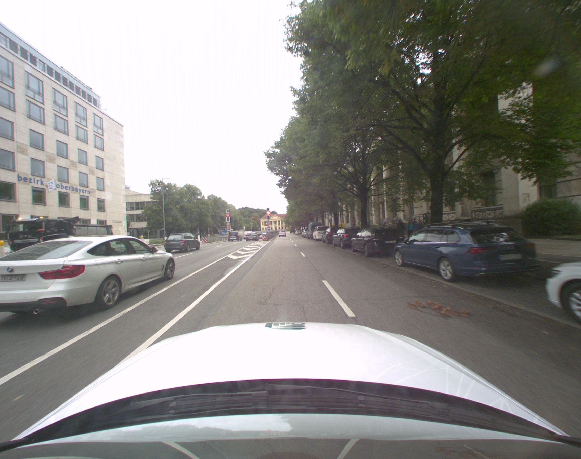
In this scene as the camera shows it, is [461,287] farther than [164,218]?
No

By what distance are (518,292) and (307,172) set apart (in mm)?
8869

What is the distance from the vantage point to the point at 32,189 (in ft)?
82.5

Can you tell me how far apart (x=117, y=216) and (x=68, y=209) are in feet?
29.1

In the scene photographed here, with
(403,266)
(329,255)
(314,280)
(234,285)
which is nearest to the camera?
(234,285)

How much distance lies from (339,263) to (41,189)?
33.5m

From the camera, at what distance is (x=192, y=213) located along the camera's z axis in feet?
250

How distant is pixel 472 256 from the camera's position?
5943 millimetres

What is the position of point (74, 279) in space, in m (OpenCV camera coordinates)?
(-3.65, 0.84, 4.05)

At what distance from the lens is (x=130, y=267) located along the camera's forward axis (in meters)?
5.66

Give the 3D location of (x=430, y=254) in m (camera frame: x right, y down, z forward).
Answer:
(4.09, 0.72, 7.38)

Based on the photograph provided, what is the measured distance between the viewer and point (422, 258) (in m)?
7.80

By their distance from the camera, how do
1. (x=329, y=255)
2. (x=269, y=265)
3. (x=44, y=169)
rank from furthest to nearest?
(x=44, y=169) > (x=329, y=255) > (x=269, y=265)

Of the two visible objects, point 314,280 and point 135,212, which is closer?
point 314,280

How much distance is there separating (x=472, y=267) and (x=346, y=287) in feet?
9.60

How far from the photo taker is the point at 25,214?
24.3 meters

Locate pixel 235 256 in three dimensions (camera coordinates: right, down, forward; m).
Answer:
(-3.37, 1.63, 14.92)

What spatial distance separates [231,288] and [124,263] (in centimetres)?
251

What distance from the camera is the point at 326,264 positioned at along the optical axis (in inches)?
418

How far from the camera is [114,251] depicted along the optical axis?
212 inches

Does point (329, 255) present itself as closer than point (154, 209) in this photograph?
Yes

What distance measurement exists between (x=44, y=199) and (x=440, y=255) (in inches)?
1461

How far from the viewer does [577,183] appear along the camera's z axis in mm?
17422
